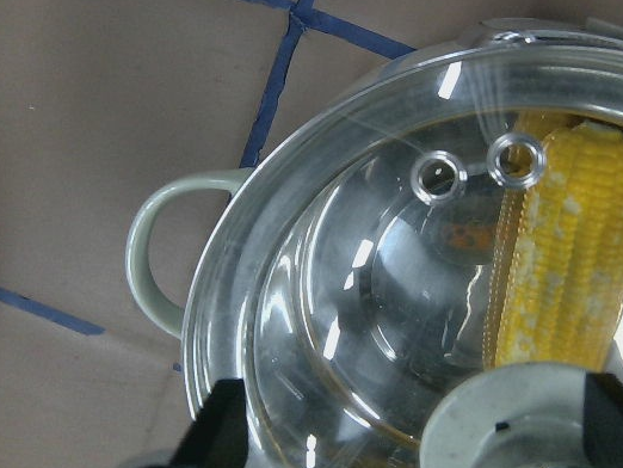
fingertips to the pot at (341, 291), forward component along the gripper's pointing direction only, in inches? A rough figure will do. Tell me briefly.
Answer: About 5 inches along the axis.
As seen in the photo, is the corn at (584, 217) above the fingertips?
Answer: Yes.
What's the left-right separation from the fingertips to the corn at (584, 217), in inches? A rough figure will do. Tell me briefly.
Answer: Approximately 3 inches to the right.
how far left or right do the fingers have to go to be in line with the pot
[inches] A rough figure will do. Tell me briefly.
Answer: Estimate: 1 inch to the left.
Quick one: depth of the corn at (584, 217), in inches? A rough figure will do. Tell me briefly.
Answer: About 9 inches.
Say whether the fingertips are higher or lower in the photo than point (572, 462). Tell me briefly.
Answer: In the photo, the fingertips appear higher than point (572, 462).
